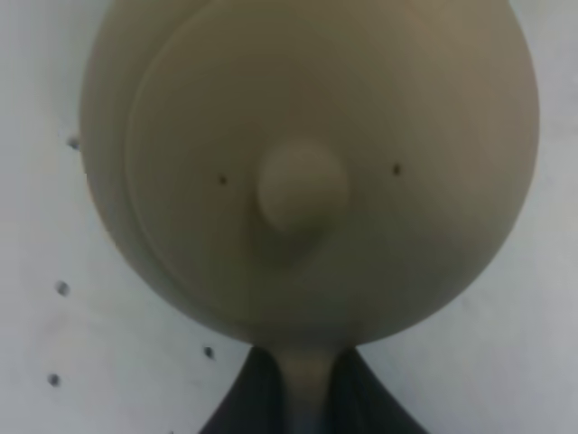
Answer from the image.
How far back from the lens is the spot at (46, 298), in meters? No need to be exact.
The spot at (46, 298) lies at roughly 0.29 meters from the camera.
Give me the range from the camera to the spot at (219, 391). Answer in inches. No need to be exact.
Relative to the camera, the spot at (219, 391) sits at a depth of 11 inches.
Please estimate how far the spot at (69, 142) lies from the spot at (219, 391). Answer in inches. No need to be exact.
The direct distance between the spot at (69, 142) and the spot at (219, 391) works out to 6 inches.
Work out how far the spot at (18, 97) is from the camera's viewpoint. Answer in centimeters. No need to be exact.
The spot at (18, 97) lies at roughly 27 centimeters from the camera.
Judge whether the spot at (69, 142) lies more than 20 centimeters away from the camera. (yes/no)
yes
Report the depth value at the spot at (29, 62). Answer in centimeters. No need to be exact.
Relative to the camera, the spot at (29, 62) sits at a depth of 26 centimeters.
